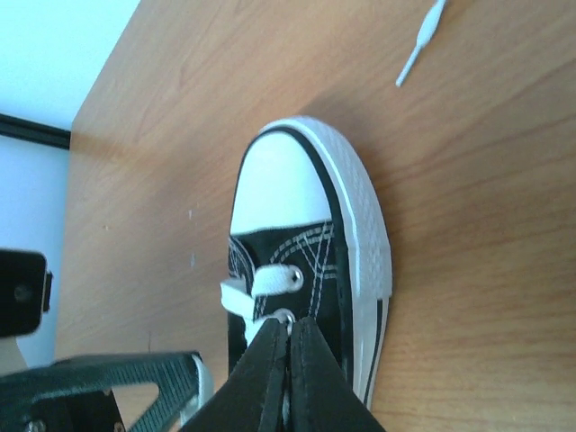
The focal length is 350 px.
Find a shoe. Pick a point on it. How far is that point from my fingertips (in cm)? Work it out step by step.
Where the fingertips would meet: pixel (292, 340), depth ≈ 9.5 cm
Shoe: pixel (309, 256), depth ≈ 13.7 cm
Ahead = object depth − fingertip depth = 13.7 − 9.5 = 4.2 cm
Right of the fingertips ≈ 0.7 cm
Down from the fingertips ≈ -1.8 cm
Total distance = √(ahead² + right² + down²) = √(4.2² + 0.7² + (-1.8)²) = 4.6 cm
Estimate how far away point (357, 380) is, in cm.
13.3
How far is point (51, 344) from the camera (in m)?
0.57
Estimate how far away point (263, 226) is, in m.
0.15
